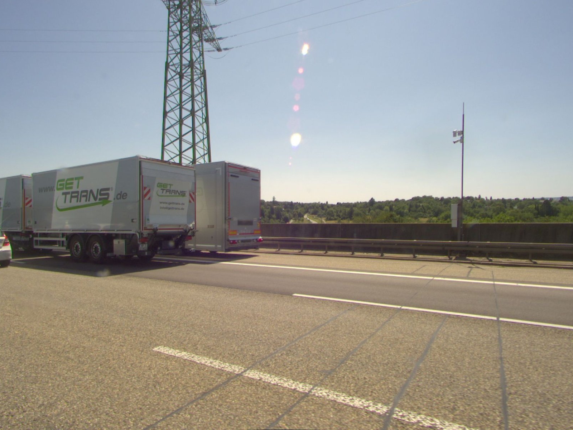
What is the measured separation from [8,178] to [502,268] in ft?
70.4

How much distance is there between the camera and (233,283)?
8.67 m

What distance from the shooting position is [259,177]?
1623 cm

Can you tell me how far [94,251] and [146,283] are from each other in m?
5.80

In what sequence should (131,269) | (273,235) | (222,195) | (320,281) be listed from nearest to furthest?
1. (320,281)
2. (131,269)
3. (222,195)
4. (273,235)

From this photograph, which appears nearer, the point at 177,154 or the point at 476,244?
the point at 476,244

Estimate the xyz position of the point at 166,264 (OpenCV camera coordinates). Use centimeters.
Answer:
(-438, 176, 1274)

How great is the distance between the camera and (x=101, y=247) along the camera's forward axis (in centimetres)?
1288

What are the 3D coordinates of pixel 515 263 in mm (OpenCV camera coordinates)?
(8008, 1641, 12458)

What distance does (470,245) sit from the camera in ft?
44.0

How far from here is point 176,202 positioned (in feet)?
42.2

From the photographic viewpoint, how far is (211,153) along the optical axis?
5896cm

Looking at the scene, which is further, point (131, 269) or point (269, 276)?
point (131, 269)

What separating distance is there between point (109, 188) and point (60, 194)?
3.17 m

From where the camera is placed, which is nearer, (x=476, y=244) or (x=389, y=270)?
(x=389, y=270)

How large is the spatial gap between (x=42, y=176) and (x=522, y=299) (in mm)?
17261

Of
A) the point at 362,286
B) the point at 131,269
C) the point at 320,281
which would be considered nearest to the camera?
the point at 362,286

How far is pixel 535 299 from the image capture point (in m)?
7.06

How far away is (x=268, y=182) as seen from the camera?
16.7 m

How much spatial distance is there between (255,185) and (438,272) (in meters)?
8.38

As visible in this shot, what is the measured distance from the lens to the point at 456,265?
12880mm

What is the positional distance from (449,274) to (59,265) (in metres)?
13.1

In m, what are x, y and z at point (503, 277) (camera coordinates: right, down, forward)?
(6.15, 1.70, 10.05)
